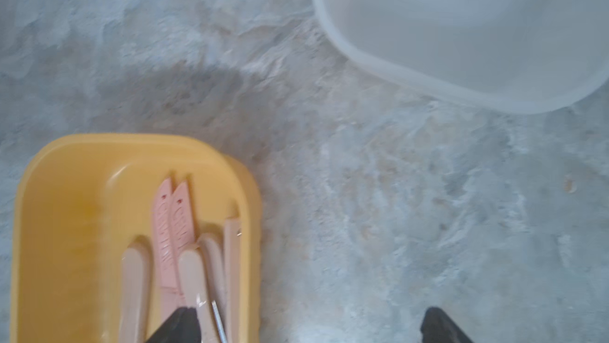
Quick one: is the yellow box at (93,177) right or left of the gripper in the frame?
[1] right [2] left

2

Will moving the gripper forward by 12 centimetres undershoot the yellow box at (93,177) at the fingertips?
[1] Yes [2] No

1

